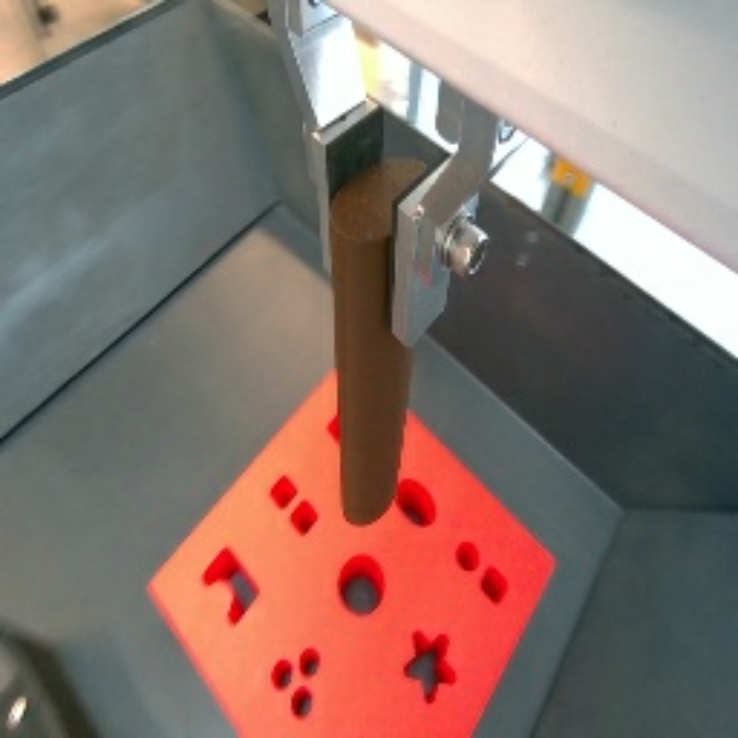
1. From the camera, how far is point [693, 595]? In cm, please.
The depth is 34.4 centimetres.
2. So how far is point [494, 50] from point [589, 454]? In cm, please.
approx 43.1 centimetres
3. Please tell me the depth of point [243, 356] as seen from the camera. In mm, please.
495 millimetres.
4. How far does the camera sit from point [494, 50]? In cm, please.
Approximately 7.1 centimetres.
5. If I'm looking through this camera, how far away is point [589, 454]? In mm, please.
Roughly 438 millimetres.
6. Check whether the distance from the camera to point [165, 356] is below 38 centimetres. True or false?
False
